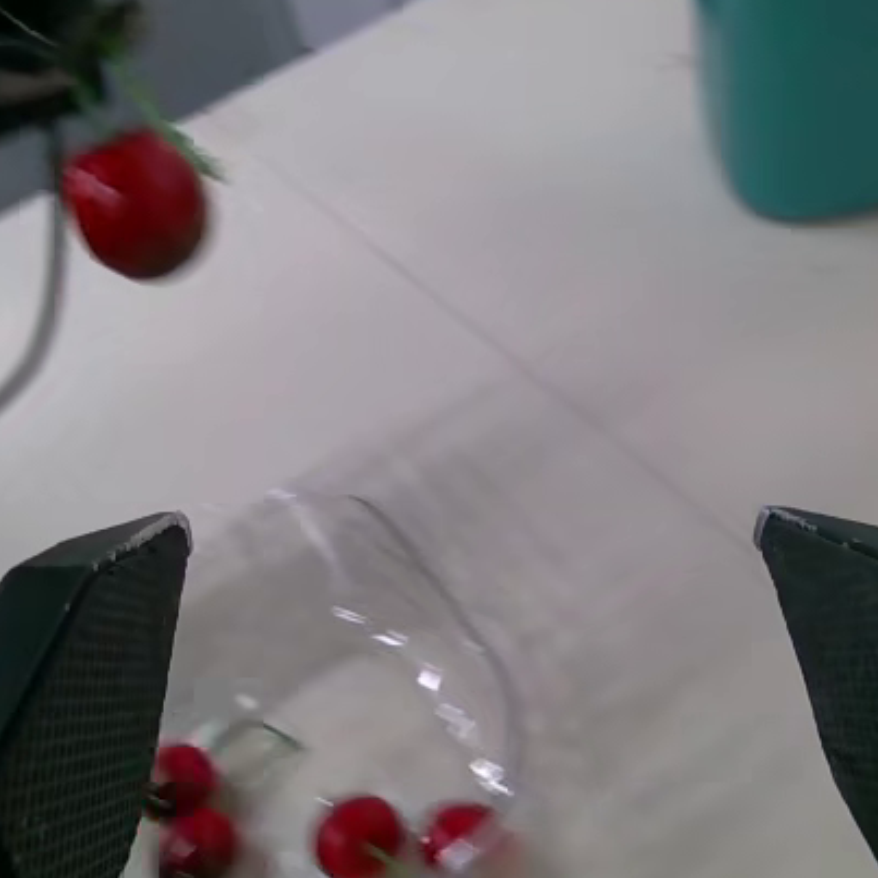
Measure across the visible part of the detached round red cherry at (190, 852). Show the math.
Real span ~ 2.6 cm
Endpoints: (162, 838), (228, 871)
Span in pixels = sqrt((228 - 162)**2 + (871 - 838)**2) = 74 px
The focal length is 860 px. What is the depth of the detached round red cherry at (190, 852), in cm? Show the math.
Depth = focal length * real span / span in pixels = 860 * 2.6 / 74 = 30.2 cm
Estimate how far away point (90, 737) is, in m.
0.071
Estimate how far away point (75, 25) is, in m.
0.188
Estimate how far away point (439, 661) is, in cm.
34.9
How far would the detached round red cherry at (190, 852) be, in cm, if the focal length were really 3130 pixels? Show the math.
Depth = focal length * real span / span in pixels = 3130 * 2.6 / 74 = 110.0 cm
